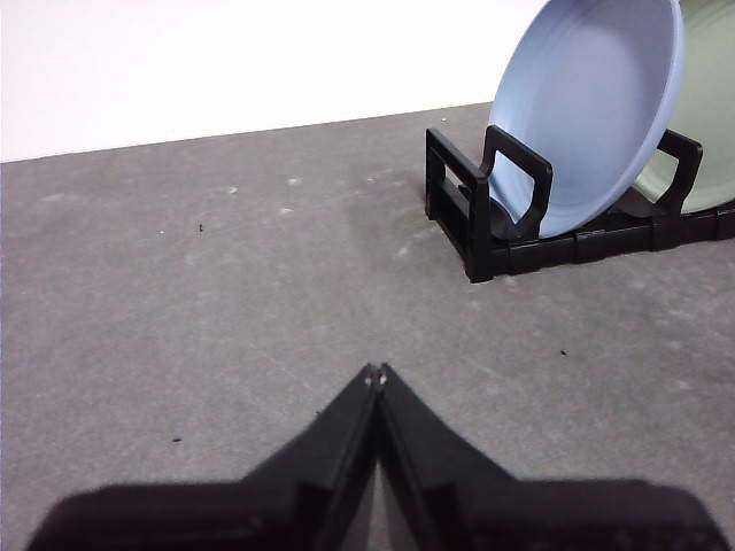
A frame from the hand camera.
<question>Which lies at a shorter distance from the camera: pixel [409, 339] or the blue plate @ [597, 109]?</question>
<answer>pixel [409, 339]</answer>
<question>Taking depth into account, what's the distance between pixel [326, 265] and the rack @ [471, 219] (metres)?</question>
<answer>about 0.117 m</answer>
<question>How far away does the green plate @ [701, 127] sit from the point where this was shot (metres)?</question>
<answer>about 0.418 m</answer>
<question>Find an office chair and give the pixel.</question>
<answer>This image doesn't seem to have an office chair in it.</answer>
